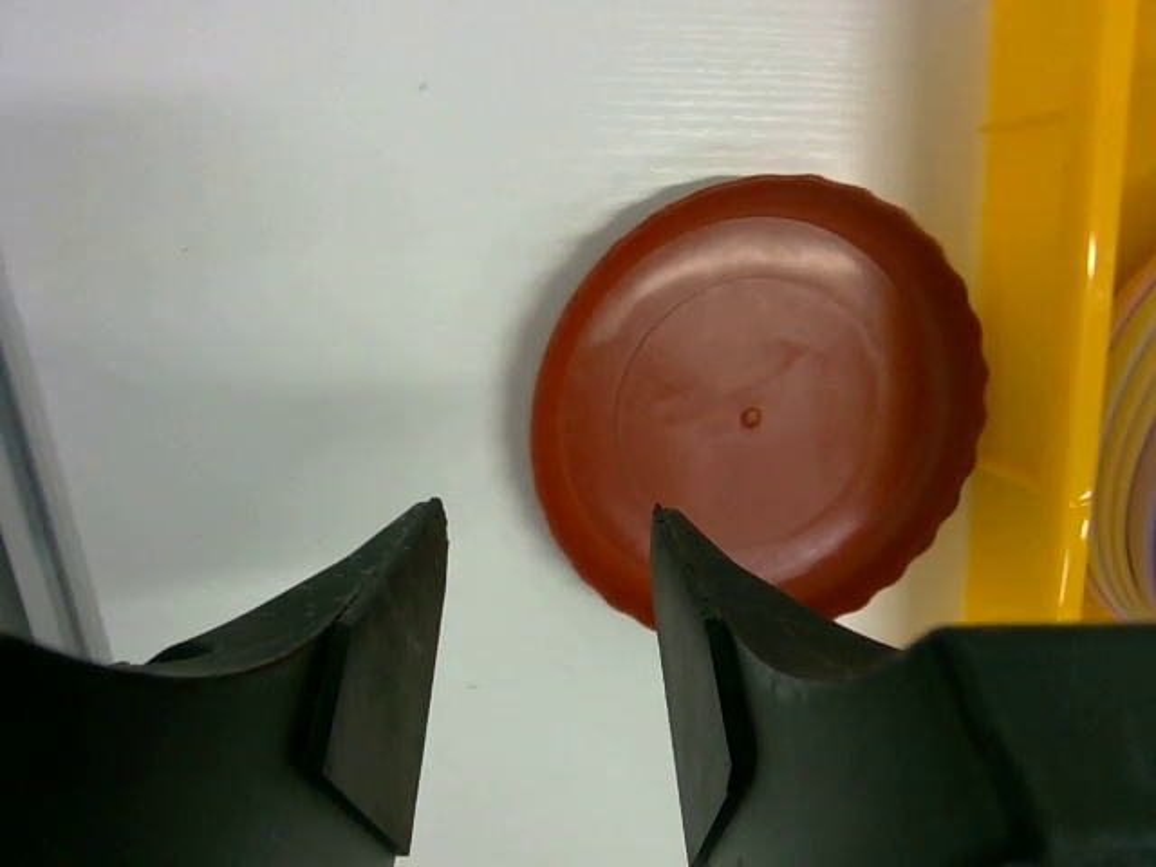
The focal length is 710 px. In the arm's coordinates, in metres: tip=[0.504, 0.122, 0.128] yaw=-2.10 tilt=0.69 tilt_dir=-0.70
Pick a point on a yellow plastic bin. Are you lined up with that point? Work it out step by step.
Yellow plastic bin: pixel (1070, 188)
Where the gripper would land if lowered straight down: (520, 429)
Error right in the picture: about 0.167 m
Error up in the picture: about 0.079 m
Picture right, in the arm's axes = (cos(yaw), sin(yaw)) = (cos(-2.10), sin(-2.10)) = (-0.505, -0.863)
Picture up, in the arm's axes = (-sin(yaw), cos(yaw)) = (0.863, -0.505)
Move = error right * picture right + error up * picture up = 0.167 * (-0.505, -0.863) + 0.079 * (0.863, -0.505) = (-0.016, -0.184) m
Goal = tip + move = (0.504, 0.122) + (-0.016, -0.184) = (0.488, -0.062) m
Length of the move = sqrt((-0.016)^2 + (-0.184)^2) = 0.185 m
Lined up (within 0.02 m)? 0.185 >= 0.02, so no
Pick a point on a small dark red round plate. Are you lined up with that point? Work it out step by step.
Small dark red round plate: pixel (764, 369)
Where the gripper would land if lowered straight down: (520, 429)
Error right in the picture: about 0.091 m
Error up in the picture: about 0.020 m
Picture right, in the arm's axes = (cos(yaw), sin(yaw)) = (cos(-2.10), sin(-2.10)) = (-0.505, -0.863)
Picture up, in the arm's axes = (-sin(yaw), cos(yaw)) = (0.863, -0.505)
Move = error right * picture right + error up * picture up = 0.091 * (-0.505, -0.863) + 0.020 * (0.863, -0.505) = (-0.029, -0.089) m
Goal = tip + move = (0.504, 0.122) + (-0.029, -0.089) = (0.475, 0.033) m
Length of the move = sqrt((-0.029)^2 + (-0.089)^2) = 0.094 m
Lined up (within 0.02 m)? 0.094 >= 0.02, so no
